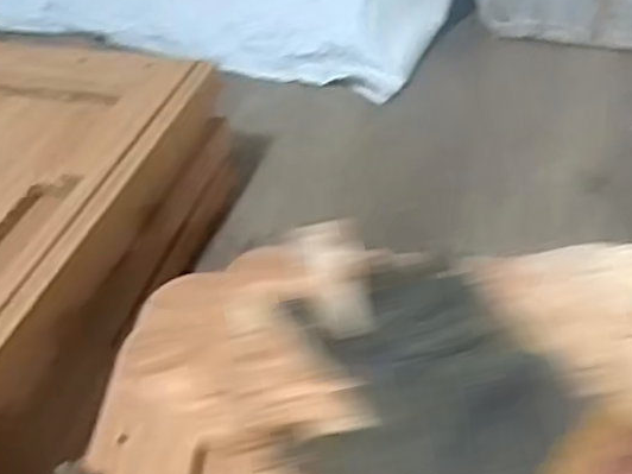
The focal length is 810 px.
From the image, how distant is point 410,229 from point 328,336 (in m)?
0.251

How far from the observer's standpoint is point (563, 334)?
0.370 m

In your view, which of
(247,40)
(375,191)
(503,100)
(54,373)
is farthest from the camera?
(247,40)

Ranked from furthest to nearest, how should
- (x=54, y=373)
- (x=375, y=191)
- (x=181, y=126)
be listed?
(x=375, y=191) > (x=181, y=126) > (x=54, y=373)

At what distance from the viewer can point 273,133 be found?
71.0 cm

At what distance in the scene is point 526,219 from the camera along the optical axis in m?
0.609

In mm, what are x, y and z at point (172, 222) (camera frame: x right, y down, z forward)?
(-101, -11, 596)

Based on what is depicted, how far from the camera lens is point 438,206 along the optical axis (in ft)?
2.074

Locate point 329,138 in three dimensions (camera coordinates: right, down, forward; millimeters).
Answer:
(13, -85, 701)

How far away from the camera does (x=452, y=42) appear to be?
2.549 feet

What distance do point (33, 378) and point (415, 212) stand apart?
293 mm

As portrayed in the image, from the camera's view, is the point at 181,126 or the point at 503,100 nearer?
the point at 181,126

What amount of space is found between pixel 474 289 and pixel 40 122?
36.0 cm

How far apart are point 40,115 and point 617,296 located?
42.6 cm

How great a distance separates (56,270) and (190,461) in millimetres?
161

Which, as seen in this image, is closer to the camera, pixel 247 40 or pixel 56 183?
pixel 56 183

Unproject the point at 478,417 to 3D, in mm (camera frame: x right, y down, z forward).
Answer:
(64, 71, 317)

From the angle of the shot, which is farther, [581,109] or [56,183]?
[581,109]

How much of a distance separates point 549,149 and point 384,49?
0.593ft

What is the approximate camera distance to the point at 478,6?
0.759 m

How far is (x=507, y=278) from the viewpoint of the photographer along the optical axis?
394 millimetres

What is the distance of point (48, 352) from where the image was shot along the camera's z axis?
492 mm

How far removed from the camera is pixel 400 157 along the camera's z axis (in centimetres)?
68.3
